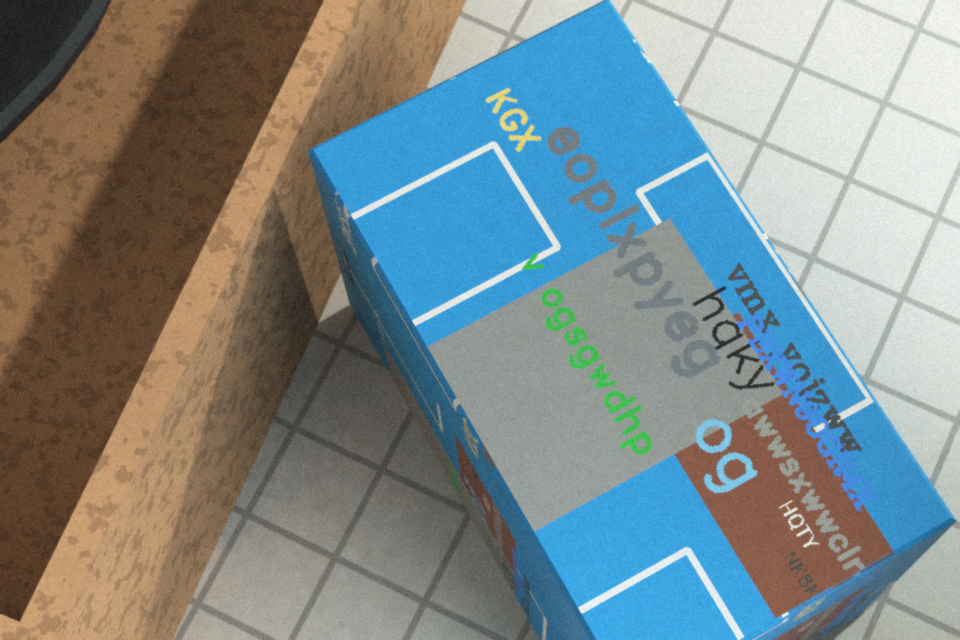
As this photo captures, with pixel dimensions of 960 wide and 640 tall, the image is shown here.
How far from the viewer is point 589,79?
31.9cm

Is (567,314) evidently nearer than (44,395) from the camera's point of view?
Yes

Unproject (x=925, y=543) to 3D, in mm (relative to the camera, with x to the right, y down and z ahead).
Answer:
(76, 38, 298)

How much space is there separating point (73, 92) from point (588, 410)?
0.566ft

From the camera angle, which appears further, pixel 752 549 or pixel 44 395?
pixel 44 395

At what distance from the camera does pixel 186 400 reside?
317 millimetres

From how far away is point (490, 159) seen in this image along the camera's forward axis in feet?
1.03

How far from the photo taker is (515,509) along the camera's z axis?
293 millimetres

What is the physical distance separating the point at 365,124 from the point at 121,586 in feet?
0.31

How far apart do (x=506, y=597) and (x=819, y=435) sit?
9.8 centimetres

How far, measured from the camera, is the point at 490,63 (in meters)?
0.32

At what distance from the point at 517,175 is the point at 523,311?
0.085 ft

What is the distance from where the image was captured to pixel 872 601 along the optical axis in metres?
0.35

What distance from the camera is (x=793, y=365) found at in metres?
0.30

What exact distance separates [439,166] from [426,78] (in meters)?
0.10

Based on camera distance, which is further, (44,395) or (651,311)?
(44,395)

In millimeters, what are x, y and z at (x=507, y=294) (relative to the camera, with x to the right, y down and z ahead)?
(5, -4, 305)

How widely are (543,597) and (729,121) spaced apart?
0.14 meters

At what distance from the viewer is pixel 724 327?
0.30 m

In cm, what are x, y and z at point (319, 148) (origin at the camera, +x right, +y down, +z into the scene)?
(-2.9, -3.1, 31.6)

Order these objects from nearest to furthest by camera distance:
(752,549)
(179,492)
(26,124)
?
(752,549) → (179,492) → (26,124)

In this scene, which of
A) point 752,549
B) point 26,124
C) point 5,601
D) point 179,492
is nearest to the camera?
point 752,549

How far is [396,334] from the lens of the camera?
33.1 cm
